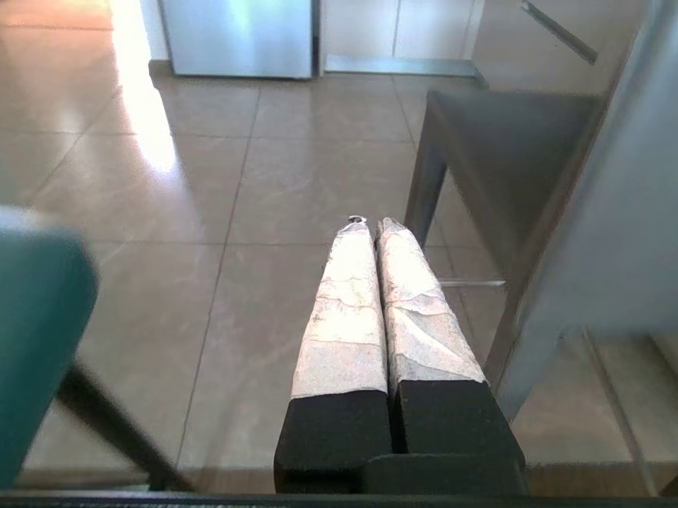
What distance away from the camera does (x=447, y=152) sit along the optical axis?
585mm

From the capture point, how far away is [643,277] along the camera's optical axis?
0.344 m

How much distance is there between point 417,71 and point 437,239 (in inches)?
47.15

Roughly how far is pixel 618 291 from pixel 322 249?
95.3 centimetres

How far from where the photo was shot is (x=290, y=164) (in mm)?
1573

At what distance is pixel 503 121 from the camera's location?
585 mm

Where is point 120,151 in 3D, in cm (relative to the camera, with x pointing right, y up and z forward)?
(-76.2, 35.9, 157.7)

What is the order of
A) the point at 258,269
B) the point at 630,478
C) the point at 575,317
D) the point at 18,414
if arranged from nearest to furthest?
the point at 18,414 → the point at 575,317 → the point at 630,478 → the point at 258,269

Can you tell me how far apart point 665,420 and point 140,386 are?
106.9 cm

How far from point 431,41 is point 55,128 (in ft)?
5.289

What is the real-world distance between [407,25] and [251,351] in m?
1.686

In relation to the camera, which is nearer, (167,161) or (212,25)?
(167,161)

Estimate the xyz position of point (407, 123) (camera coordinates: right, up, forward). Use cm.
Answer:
(28.0, 53.0, 185.0)

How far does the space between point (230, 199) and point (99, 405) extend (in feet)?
3.360

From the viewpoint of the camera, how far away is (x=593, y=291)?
1.156 feet

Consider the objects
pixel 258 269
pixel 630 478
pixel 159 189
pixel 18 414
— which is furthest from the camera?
pixel 159 189

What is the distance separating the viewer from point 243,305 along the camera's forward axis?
1094 millimetres

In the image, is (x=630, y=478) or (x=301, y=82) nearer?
(x=630, y=478)

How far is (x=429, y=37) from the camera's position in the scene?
6.783 feet

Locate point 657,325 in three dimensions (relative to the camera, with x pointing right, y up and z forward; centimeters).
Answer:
(27.1, -6.1, 38.5)

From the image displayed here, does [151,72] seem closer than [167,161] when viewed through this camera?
No

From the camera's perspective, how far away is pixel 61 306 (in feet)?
1.003

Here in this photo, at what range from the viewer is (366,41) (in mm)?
2073
